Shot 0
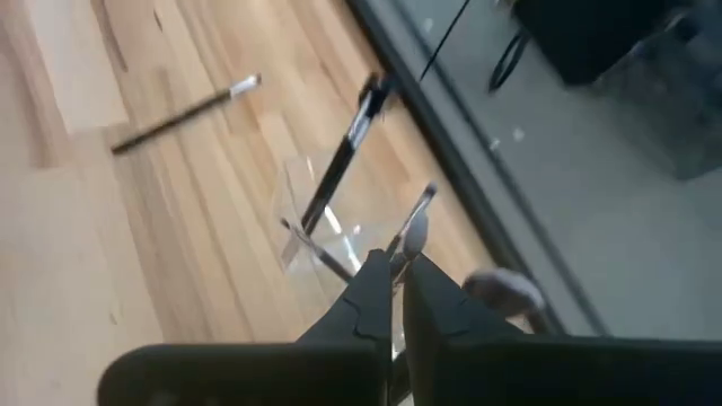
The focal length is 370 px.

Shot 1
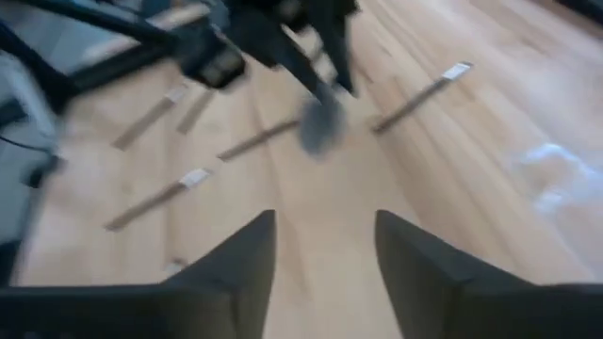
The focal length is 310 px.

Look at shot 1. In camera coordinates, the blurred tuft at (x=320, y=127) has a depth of 0.36 meters.
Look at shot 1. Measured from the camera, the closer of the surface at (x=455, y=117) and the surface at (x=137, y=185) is the surface at (x=455, y=117).
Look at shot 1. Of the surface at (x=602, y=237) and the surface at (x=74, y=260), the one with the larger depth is the surface at (x=74, y=260).
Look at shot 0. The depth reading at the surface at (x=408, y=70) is 0.39 meters.
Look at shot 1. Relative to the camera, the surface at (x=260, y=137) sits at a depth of 0.38 meters.
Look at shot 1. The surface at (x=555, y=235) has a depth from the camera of 0.23 meters.
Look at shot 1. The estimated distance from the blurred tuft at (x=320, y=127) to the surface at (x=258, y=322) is 0.29 meters.
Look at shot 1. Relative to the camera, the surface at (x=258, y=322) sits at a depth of 0.08 meters.
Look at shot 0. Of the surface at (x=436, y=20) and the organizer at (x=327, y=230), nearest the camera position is the organizer at (x=327, y=230).
